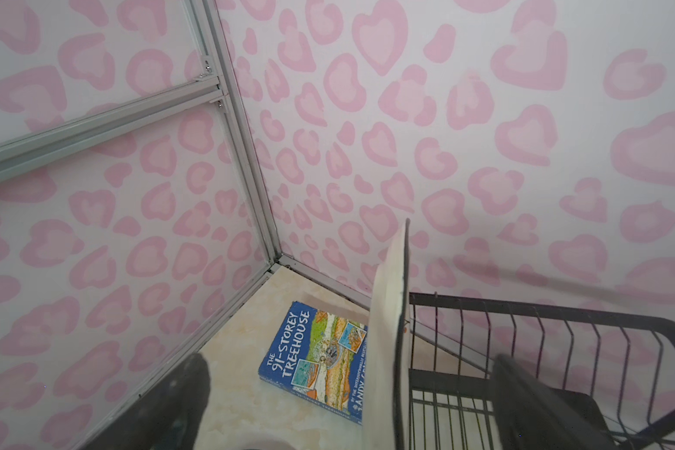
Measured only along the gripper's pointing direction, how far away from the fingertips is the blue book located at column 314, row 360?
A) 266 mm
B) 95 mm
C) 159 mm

A)

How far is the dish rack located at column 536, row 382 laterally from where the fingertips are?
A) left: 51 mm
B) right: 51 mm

B)

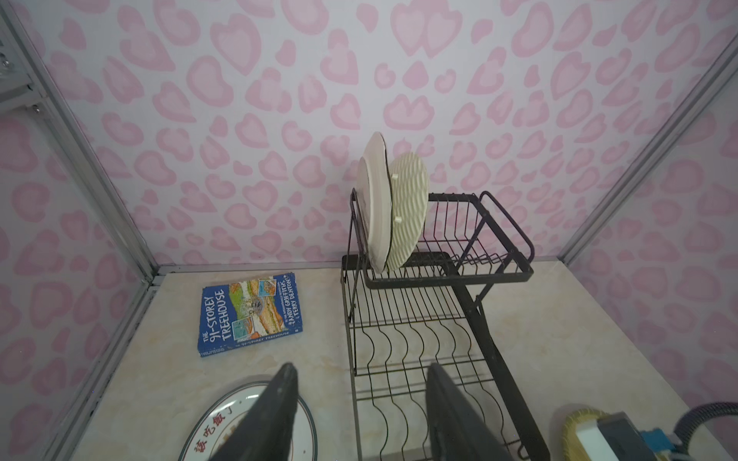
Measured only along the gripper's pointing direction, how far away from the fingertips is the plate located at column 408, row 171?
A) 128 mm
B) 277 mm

B)

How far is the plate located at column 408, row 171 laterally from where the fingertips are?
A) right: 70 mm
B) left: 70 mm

A)

